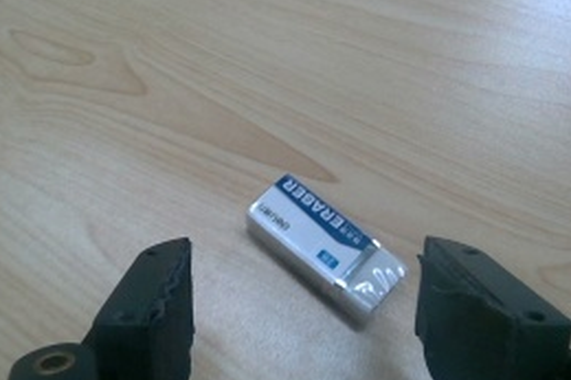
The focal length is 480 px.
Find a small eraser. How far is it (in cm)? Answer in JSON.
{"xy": [315, 240], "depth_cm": 12.6}
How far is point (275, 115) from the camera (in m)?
0.158
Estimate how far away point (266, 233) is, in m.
0.130
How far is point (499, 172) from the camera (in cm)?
14.8
